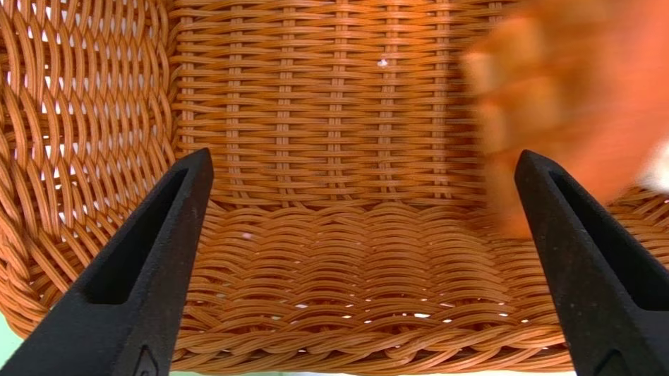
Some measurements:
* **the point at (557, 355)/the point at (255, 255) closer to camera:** point at (557, 355)
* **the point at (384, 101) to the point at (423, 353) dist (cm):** 11.7
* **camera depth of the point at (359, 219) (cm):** 20.6
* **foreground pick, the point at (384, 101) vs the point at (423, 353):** point at (423, 353)
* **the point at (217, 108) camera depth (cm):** 21.7
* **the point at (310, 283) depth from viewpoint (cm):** 16.8
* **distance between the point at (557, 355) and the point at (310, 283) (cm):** 8.2
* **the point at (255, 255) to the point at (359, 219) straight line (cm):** 5.0
